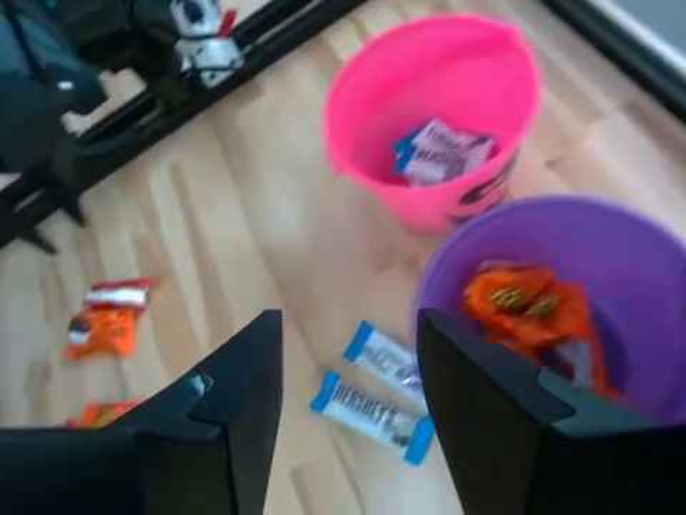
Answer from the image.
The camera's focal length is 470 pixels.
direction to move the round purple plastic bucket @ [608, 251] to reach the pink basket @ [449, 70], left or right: left
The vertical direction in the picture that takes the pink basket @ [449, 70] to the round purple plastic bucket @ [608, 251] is down.
